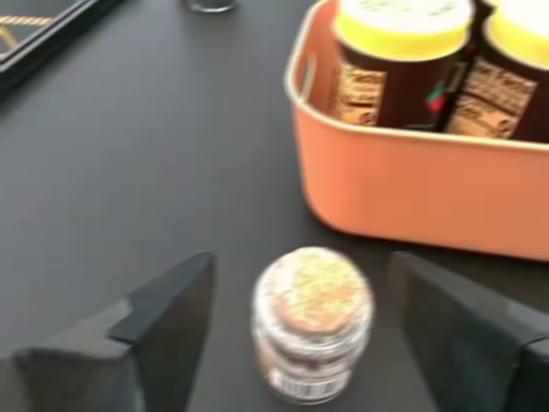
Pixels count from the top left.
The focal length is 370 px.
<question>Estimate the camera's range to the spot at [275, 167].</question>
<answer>241 mm</answer>
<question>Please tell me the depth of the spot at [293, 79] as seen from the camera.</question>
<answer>160 mm</answer>
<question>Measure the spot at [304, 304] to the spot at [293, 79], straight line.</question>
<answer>97 mm</answer>
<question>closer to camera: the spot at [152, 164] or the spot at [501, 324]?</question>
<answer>the spot at [501, 324]</answer>
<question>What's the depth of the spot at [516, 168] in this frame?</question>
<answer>135 mm</answer>
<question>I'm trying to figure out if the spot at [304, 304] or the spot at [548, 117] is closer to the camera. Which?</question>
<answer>the spot at [304, 304]</answer>
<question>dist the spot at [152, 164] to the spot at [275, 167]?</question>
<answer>81 mm</answer>
